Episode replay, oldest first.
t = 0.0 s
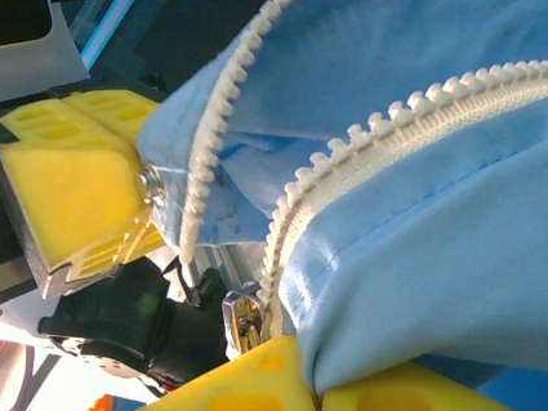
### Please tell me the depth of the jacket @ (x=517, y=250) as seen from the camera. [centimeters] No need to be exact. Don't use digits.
eight centimetres

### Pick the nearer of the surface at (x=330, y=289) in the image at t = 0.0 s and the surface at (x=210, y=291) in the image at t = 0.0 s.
the surface at (x=330, y=289) in the image at t = 0.0 s

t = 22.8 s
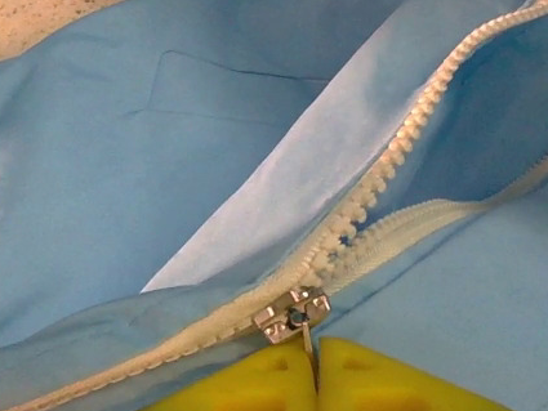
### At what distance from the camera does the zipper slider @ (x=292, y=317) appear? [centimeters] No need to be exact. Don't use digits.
ten centimetres

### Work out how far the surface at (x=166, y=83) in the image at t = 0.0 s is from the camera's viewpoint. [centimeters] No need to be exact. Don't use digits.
sixty-eight centimetres

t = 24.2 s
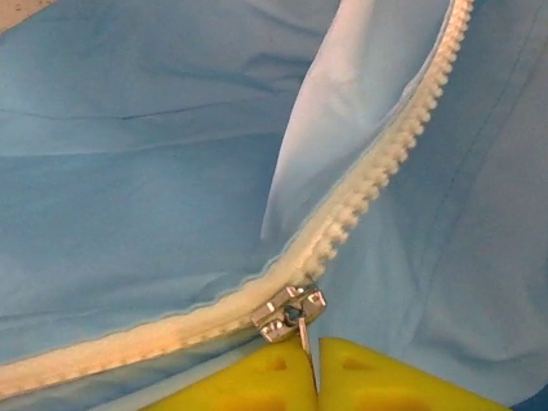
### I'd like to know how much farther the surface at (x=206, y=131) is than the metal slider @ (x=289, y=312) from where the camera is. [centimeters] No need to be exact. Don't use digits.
fifteen centimetres

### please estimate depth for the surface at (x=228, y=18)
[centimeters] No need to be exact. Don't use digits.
twenty-seven centimetres

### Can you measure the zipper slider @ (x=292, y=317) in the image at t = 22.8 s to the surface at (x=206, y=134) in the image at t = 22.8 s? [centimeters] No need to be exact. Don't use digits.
sixteen centimetres

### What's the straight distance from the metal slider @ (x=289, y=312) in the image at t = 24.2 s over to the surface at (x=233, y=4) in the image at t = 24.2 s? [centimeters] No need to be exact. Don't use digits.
twenty-two centimetres

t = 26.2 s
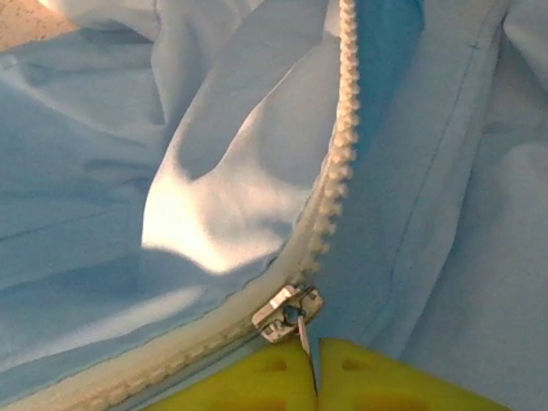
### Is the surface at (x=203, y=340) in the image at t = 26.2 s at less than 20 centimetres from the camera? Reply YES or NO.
YES

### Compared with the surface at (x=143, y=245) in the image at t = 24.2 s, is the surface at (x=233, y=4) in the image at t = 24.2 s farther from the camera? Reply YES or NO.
YES

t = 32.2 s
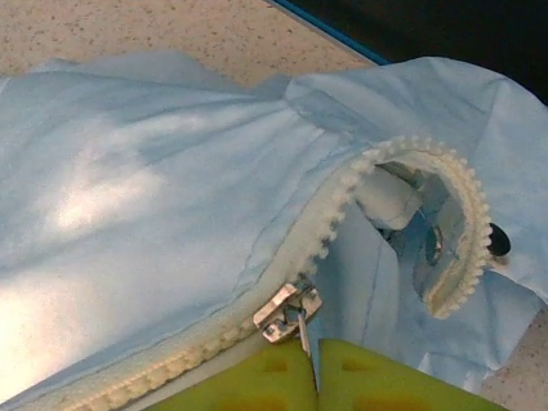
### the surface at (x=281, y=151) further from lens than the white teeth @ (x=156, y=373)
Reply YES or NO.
YES

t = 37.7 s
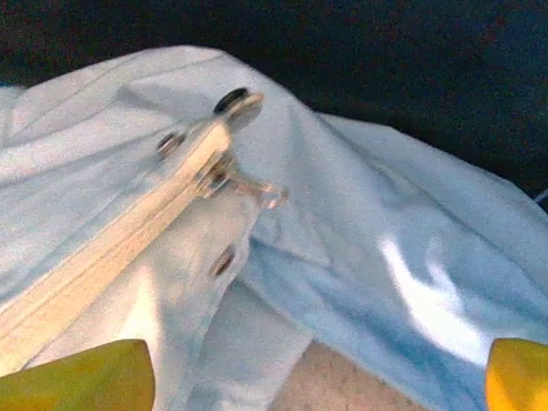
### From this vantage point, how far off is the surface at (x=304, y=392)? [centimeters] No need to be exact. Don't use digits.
twenty-six centimetres

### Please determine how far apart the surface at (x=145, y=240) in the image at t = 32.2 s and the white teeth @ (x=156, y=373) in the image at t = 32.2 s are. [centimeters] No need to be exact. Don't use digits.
fourteen centimetres

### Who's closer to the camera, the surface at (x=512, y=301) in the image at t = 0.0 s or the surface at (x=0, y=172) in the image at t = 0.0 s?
the surface at (x=512, y=301) in the image at t = 0.0 s

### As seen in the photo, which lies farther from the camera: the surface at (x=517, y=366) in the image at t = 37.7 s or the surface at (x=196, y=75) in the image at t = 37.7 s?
the surface at (x=196, y=75) in the image at t = 37.7 s

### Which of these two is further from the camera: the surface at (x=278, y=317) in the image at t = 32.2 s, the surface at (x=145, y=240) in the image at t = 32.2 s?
the surface at (x=145, y=240) in the image at t = 32.2 s

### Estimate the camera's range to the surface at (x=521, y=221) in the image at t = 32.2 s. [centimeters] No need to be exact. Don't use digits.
twenty-four centimetres

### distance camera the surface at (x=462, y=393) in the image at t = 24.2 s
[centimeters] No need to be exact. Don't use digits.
seven centimetres

